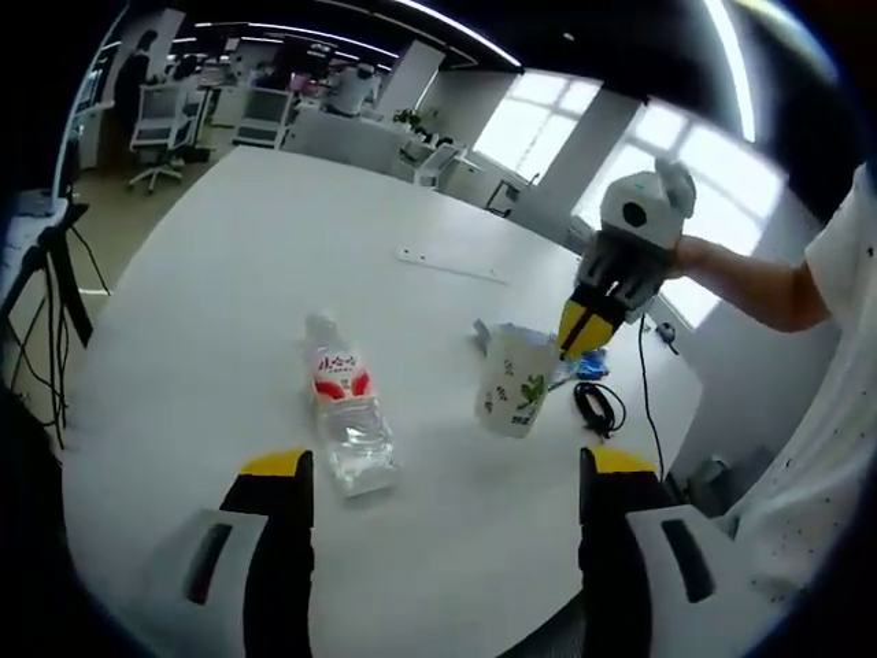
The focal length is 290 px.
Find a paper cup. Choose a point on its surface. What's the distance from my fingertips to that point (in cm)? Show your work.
Where the fingertips would meet: pixel (440, 437), depth ≈ 12.4 cm
Paper cup: pixel (522, 362), depth ≈ 21.4 cm
Ahead = object depth − fingertip depth = 21.4 − 12.4 = 9.0 cm
Right of the fingertips ≈ 6.1 cm
Down from the fingertips ≈ -2.3 cm
Total distance = √(ahead² + right² + down²) = √(9.0² + 6.1² + (-2.3)²) = 11.1 cm
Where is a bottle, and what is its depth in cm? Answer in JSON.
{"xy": [351, 425], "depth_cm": 20.3}
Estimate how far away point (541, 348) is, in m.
0.213
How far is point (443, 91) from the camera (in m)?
4.804
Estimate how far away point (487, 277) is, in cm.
64.0
